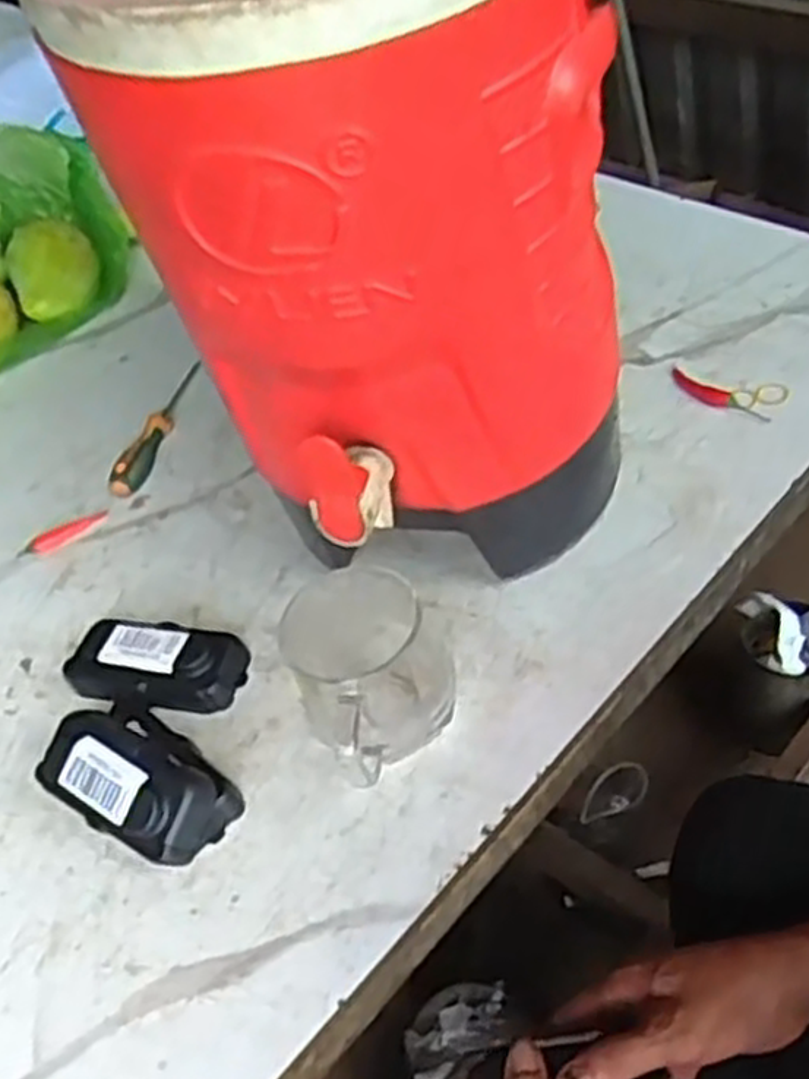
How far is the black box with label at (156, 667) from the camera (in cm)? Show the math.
Edge pixels: (73, 653), (247, 681)
Physical size ~ 10.7 cm
Size in pixels = sqrt((247 - 73)**2 + (681 - 653)**2) = 176 px
Focal length ~ 1040 px
Distance from the camera = focal length * physical size / size in pixels = 1040 * 10.7 / 176 = 63.2 cm
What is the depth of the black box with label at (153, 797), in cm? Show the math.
Edge pixels: (62, 720), (217, 843)
Physical size ~ 10.8 cm
Size in pixels = sqrt((217 - 62)**2 + (843 - 720)**2) = 198 px
Distance from the camera = focal length * physical size / size in pixels = 1040 * 10.8 / 198 = 56.7 cm
